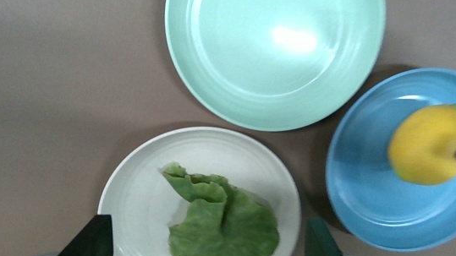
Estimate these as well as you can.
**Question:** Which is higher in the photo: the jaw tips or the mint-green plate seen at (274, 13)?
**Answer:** The mint-green plate seen at (274, 13)

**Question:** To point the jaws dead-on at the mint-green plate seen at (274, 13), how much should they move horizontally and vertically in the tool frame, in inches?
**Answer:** 2.0 inches right; 5.5 inches up

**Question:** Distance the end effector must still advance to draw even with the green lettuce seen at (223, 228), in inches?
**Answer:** Approximately 6.4 inches

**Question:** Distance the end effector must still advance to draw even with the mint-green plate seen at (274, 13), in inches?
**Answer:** Approximately 6.1 inches

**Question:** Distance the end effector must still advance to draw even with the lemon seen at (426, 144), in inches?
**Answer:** Approximately 4.3 inches

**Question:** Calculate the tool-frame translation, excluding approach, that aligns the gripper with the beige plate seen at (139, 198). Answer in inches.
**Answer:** 3.2 inches left; 1.6 inches down

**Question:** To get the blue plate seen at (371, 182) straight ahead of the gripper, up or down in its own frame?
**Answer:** Down

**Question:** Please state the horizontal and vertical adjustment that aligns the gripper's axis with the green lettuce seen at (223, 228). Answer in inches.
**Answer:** 0.1 inches right; 2.9 inches down

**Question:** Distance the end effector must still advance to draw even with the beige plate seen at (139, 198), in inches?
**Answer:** Approximately 6.3 inches

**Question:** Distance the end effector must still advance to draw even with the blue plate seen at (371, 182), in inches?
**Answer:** Approximately 6.9 inches

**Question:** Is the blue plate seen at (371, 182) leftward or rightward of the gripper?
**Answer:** Right

